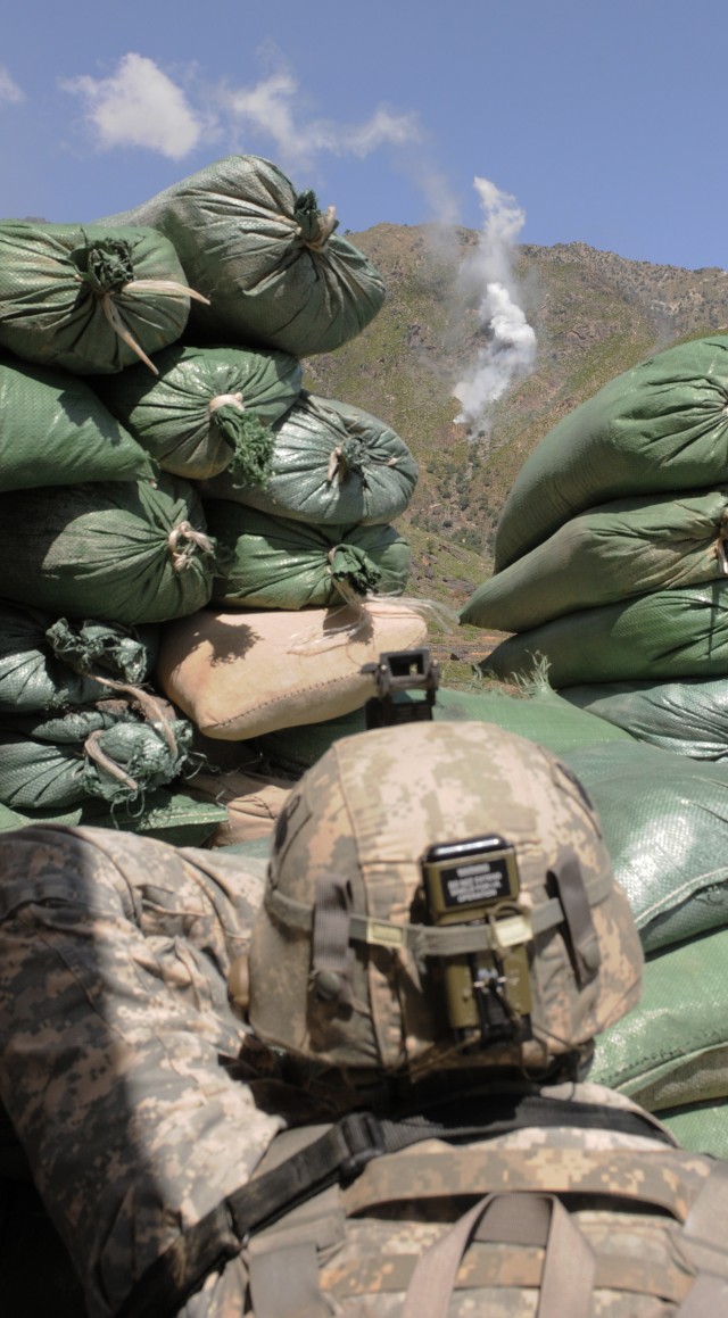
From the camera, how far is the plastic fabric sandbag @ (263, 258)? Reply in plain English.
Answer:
From the viewpoint of this photo, the plastic fabric sandbag @ (263, 258) is 1.69m away.
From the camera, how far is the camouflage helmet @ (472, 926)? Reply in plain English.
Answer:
From the viewpoint of this photo, the camouflage helmet @ (472, 926) is 0.97m away.
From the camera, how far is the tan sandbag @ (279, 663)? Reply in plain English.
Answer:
From the viewpoint of this photo, the tan sandbag @ (279, 663) is 1.74m away.
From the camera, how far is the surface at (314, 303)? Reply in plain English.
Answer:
From the viewpoint of this photo, the surface at (314, 303) is 1.77m away.
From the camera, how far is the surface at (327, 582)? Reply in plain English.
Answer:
From the viewpoint of this photo, the surface at (327, 582) is 1.81m away.
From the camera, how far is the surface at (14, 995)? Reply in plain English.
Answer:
From the viewpoint of this photo, the surface at (14, 995) is 1.12m away.
